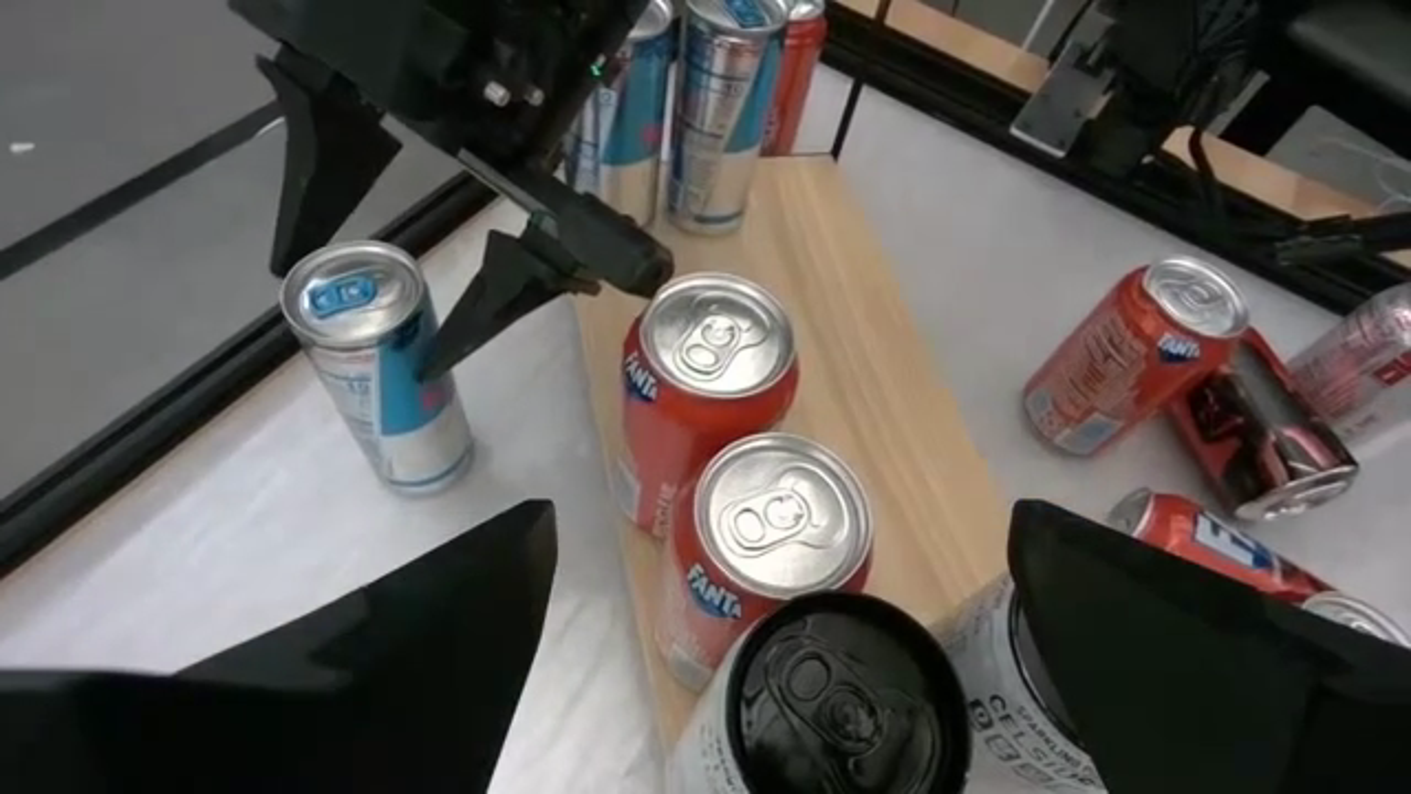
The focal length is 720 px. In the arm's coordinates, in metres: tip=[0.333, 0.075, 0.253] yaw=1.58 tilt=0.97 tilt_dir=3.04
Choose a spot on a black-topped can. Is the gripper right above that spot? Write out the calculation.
Black-topped can: pixel (830, 709)
Where the gripper would land: (713, 648)
Gap right in the picture ≈ 0.025 m
Gap up in the picture ≈ -0.013 m
Picture right, in the arm's axes = (cos(yaw), sin(yaw)) = (cos(1.58), sin(1.58)) = (-0.009, 1.000)
Picture up, in the arm's axes = (-sin(yaw), cos(yaw)) = (-1.000, -0.009)
Move = gap right · picture right + gap up · picture up = 0.025 · (-0.009, 1.000) + (-0.013) · (-1.000, -0.009) = (0.013, 0.025) m
New position = tip + move = (0.333, 0.075) + (0.013, 0.025) = (0.346, 0.100) m
Length of the move = √(0.013² + 0.025²) = 0.028 m
Lined up (within 0.02 m)? 0.028 ≥ 0.02, so no
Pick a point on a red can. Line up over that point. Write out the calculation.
Red can: pixel (708, 349)
Where the gripper would land: (713, 648)
Gap right in the picture ≈ 0.002 m
Gap up in the picture ≈ 0.106 m
Picture right, in the arm's axes = (cos(yaw), sin(yaw)) = (cos(1.58), sin(1.58)) = (-0.009, 1.000)
Picture up, in the arm's axes = (-sin(yaw), cos(yaw)) = (-1.000, -0.009)
Move = gap right · picture right + gap up · picture up = 0.002 · (-0.009, 1.000) + 0.106 · (-1.000, -0.009) = (-0.106, 0.001) m
New position = tip + move = (0.333, 0.075) + (-0.106, 0.001) = (0.227, 0.076) m
Length of the move = √((-0.106)² + 0.001²) = 0.106 m
Lined up before moving (within 0.02 m)? 0.106 ≥ 0.02, so no
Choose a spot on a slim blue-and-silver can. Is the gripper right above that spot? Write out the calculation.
Slim blue-and-silver can: pixel (356, 298)
Where the gripper would land: (713, 648)
Gap right in the picture ≈ -0.130 m
Gap up in the picture ≈ 0.143 m
Picture right, in the arm's axes = (cos(yaw), sin(yaw)) = (cos(1.58), sin(1.58)) = (-0.009, 1.000)
Picture up, in the arm's axes = (-sin(yaw), cos(yaw)) = (-1.000, -0.009)
Move = gap right · picture right + gap up · picture up = -0.130 · (-0.009, 1.000) + 0.143 · (-1.000, -0.009) = (-0.142, -0.131) m
New position = tip + move = (0.333, 0.075) + (-0.142, -0.131) = (0.191, -0.056) m
Length of the move = √((-0.142)² + (-0.131)²) = 0.193 m
Lined up (within 0.02 m)? 0.193 ≥ 0.02, so no
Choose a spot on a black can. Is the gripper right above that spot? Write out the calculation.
Black can: pixel (1271, 453)
Where the gripper would land: (713, 648)
Gap right in the picture ≈ 0.344 m
Gap up in the picture ≈ 0.161 m
Picture right, in the arm's axes = (cos(yaw), sin(yaw)) = (cos(1.58), sin(1.58)) = (-0.009, 1.000)
Picture up, in the arm's axes = (-sin(yaw), cos(yaw)) = (-1.000, -0.009)
Move = gap right · picture right + gap up · picture up = 0.344 · (-0.009, 1.000) + 0.161 · (-1.000, -0.009) = (-0.164, 0.343) m
New position = tip + move = (0.333, 0.075) + (-0.164, 0.343) = (0.169, 0.418) m
Length of the move = √((-0.164)² + 0.343²) = 0.380 m
Lined up (within 0.02 m)? 0.380 ≥ 0.02, so no
